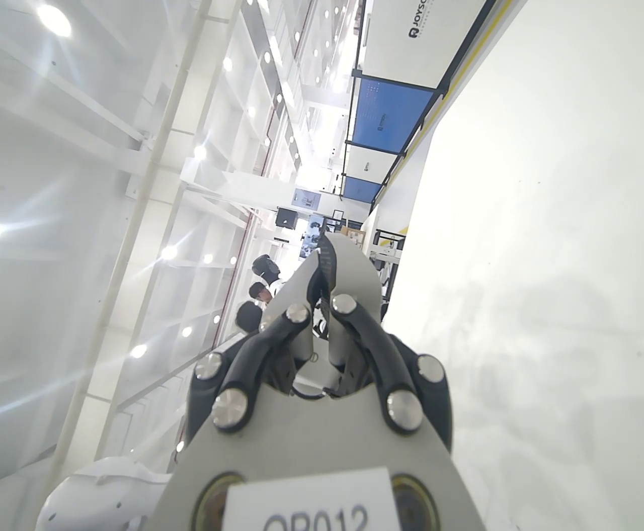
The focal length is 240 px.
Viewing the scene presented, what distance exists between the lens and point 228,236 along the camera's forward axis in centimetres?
573.0

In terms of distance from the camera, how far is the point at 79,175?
3033 millimetres

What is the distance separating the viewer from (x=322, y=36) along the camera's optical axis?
19.275 ft

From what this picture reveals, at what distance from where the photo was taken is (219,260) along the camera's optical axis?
18.377 feet

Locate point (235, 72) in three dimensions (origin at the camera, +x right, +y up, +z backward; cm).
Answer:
(-195.0, 389.8, -482.9)

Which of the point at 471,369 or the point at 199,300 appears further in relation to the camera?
the point at 199,300

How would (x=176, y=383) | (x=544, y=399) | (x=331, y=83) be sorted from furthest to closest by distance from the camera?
1. (x=331, y=83)
2. (x=176, y=383)
3. (x=544, y=399)

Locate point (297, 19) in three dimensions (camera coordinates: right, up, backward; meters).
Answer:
(-0.682, 5.396, -5.192)

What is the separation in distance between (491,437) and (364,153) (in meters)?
4.330

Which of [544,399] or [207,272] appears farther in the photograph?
[207,272]

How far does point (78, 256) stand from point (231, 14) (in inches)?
188.88

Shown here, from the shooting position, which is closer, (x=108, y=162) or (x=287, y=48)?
(x=108, y=162)

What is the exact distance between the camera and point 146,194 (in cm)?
369.9

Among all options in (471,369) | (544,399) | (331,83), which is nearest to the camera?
(544,399)

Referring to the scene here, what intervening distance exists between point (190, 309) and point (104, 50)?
445.8 centimetres

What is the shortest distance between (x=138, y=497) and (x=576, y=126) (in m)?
0.731

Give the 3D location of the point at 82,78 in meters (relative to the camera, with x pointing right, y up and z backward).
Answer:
(-3.096, 2.218, -2.795)

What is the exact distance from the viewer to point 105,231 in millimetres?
3490

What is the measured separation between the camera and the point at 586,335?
0.149 metres

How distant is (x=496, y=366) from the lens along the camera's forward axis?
21.4 cm

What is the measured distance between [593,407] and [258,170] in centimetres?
682.0

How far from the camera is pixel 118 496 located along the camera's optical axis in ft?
1.115

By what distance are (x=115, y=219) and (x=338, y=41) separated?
21.403 ft
